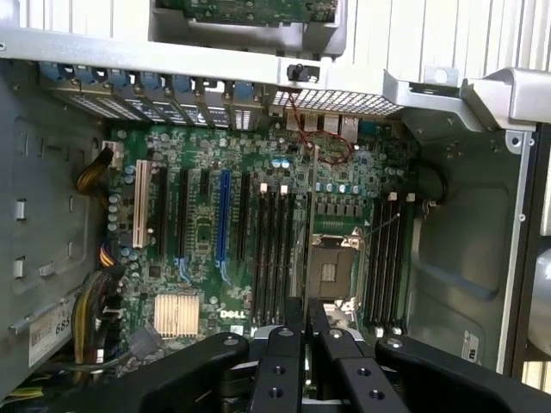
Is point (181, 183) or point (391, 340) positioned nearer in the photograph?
point (391, 340)

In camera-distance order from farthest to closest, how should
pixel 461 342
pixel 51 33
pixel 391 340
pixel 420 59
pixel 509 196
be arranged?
pixel 420 59 → pixel 461 342 → pixel 509 196 → pixel 51 33 → pixel 391 340

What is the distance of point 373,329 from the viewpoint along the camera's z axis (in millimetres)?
375

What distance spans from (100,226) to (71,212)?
60 mm

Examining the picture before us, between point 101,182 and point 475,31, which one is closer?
point 101,182

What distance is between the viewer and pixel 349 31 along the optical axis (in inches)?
14.55

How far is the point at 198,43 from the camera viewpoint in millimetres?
351

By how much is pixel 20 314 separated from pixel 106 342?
0.126 m

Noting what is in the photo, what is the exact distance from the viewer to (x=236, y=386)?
98 mm

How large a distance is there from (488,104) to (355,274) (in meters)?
0.213

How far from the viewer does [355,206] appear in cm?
35.9

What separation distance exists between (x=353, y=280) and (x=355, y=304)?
0.027 m

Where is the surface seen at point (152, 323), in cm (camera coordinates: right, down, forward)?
(-12.7, 11.7, 35.1)

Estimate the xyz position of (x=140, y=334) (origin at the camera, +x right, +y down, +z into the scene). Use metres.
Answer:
(-0.109, 0.101, 0.273)

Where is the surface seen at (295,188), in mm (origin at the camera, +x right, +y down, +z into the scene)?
(21, -22, 340)

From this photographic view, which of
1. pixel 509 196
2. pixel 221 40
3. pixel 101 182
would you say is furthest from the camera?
pixel 221 40

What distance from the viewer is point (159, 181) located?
0.339 metres

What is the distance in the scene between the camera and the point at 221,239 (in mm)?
344

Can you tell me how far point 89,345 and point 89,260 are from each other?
0.085m

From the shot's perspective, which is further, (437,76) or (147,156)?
(147,156)

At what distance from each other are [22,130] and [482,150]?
331 millimetres

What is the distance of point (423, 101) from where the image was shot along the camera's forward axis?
0.225 meters

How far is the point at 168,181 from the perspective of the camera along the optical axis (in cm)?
34.0
